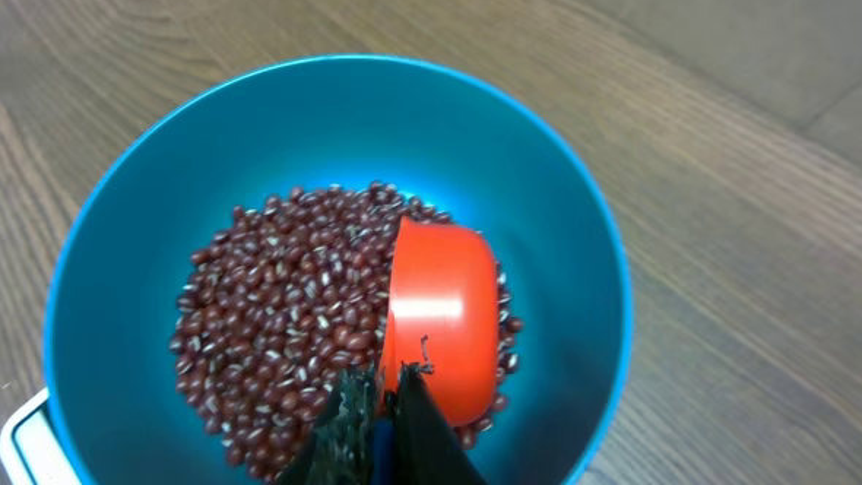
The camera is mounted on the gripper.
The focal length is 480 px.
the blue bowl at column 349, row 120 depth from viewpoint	0.199 meters
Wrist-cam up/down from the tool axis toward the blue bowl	up
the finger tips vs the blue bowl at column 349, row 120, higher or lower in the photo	lower
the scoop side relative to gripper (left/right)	right
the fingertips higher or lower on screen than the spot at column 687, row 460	higher
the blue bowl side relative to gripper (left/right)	left
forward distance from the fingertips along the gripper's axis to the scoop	0.027 meters
